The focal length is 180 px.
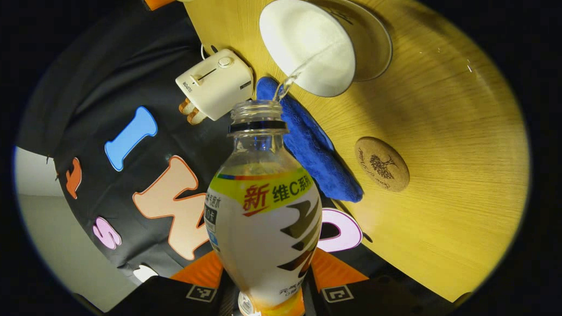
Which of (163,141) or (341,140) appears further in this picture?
(163,141)

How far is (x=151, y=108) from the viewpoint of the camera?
1.699 feet

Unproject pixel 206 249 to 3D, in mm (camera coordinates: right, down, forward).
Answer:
(-256, 353, 478)

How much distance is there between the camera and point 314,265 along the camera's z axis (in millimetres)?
88

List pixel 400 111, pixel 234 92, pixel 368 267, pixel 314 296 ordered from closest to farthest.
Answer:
pixel 314 296 < pixel 400 111 < pixel 234 92 < pixel 368 267

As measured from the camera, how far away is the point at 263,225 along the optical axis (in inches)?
2.53

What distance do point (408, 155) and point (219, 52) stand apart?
0.41 meters

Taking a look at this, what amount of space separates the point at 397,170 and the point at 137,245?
863mm

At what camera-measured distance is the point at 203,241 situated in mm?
480

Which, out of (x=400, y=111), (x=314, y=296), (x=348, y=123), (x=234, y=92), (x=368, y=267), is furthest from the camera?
(x=368, y=267)

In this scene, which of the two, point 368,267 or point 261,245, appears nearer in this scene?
point 261,245

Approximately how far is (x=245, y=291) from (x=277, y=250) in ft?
0.16

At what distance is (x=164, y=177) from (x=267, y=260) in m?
0.57

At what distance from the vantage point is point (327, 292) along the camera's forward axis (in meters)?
0.06

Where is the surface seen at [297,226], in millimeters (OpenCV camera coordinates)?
(7, 33, 68)

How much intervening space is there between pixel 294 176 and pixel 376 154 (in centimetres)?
17.7

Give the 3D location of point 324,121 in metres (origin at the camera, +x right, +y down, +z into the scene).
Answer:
(0.070, -0.065, 0.264)

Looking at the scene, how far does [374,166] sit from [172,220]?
1.988 feet

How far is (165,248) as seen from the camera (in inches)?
18.10

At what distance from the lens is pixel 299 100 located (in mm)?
276

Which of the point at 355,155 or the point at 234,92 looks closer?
the point at 355,155

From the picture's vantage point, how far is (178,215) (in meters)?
0.48

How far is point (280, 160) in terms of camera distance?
3.23 inches
